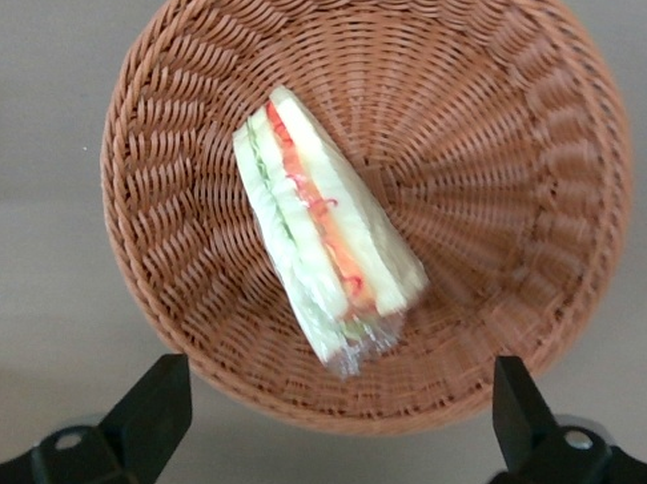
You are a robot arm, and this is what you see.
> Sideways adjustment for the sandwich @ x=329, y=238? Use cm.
Left: 1.3 cm
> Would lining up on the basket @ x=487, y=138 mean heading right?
Yes
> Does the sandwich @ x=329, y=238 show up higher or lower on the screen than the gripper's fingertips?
Higher
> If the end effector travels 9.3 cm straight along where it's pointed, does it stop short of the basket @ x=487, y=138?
Yes
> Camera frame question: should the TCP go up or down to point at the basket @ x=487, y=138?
Up
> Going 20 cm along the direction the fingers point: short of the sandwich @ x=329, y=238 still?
No
